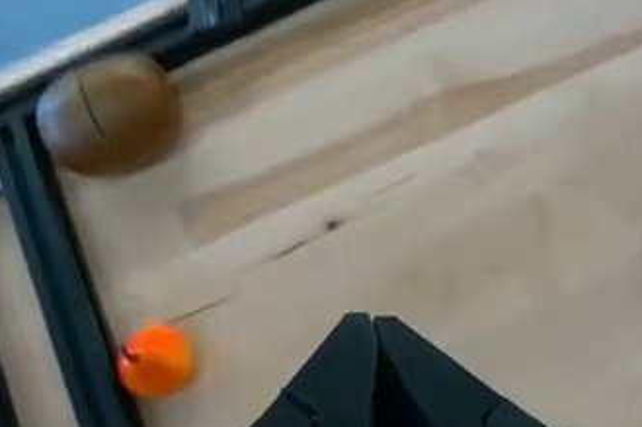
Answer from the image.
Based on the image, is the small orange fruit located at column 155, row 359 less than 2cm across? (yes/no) No
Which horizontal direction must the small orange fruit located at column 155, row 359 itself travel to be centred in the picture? right
